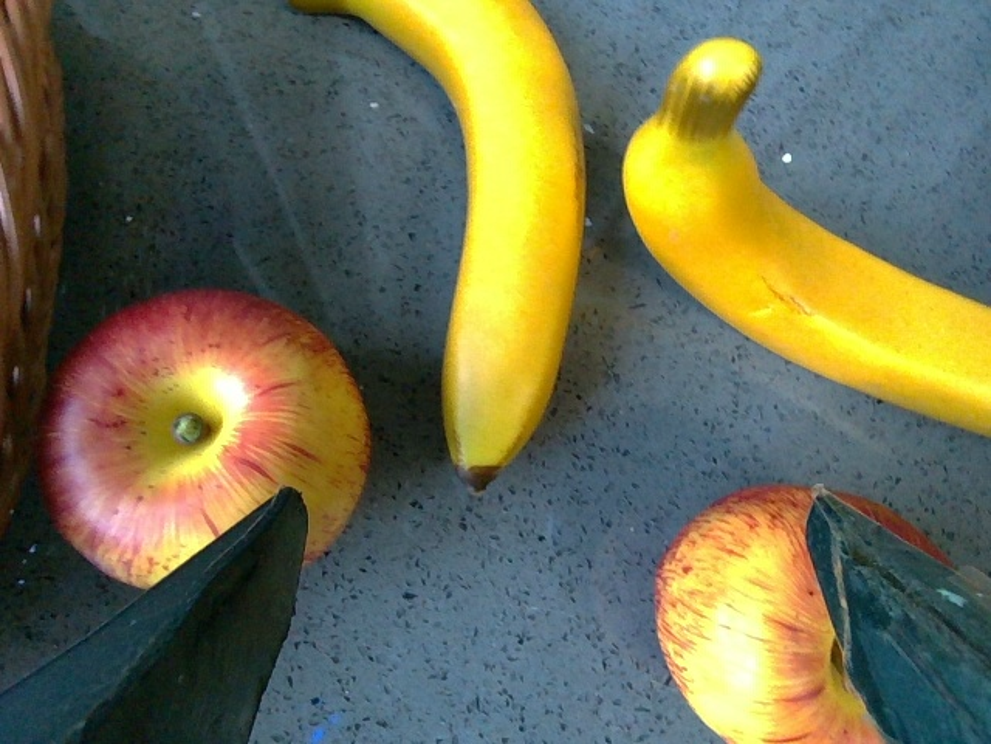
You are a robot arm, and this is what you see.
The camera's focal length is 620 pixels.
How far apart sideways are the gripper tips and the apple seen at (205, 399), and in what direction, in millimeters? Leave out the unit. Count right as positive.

-72

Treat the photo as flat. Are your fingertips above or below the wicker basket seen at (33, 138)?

below

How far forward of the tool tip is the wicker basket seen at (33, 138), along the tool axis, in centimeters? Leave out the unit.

6.5

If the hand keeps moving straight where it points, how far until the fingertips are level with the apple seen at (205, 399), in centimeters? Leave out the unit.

3.7

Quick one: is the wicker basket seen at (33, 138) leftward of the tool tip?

yes

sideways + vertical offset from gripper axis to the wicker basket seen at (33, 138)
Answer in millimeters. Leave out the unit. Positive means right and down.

[-109, -48]

